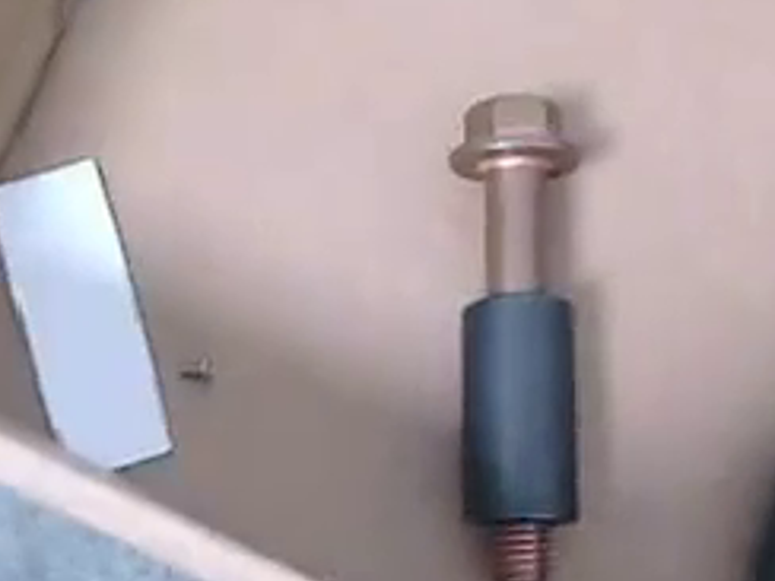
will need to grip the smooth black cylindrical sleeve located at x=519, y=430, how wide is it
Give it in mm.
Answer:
17 mm
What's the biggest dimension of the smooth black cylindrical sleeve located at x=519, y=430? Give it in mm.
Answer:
35 mm
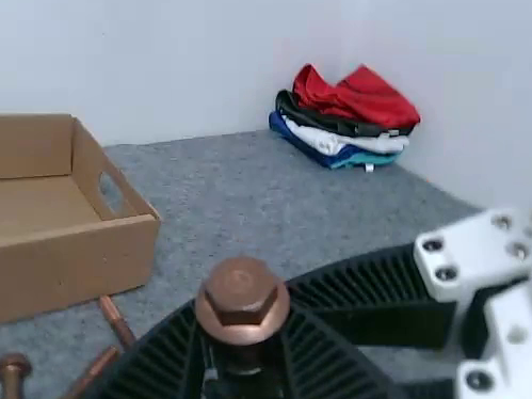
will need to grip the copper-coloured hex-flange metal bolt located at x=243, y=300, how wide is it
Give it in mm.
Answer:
21 mm
